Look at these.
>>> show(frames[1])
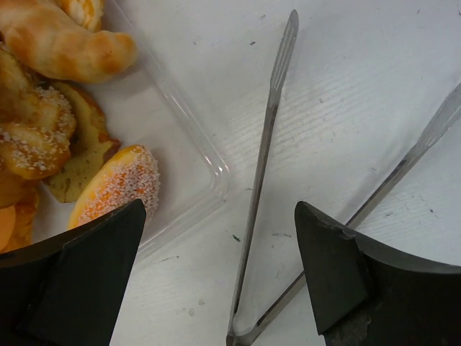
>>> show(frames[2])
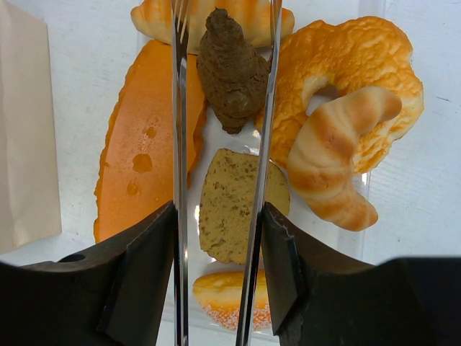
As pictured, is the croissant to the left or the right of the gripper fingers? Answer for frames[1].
left
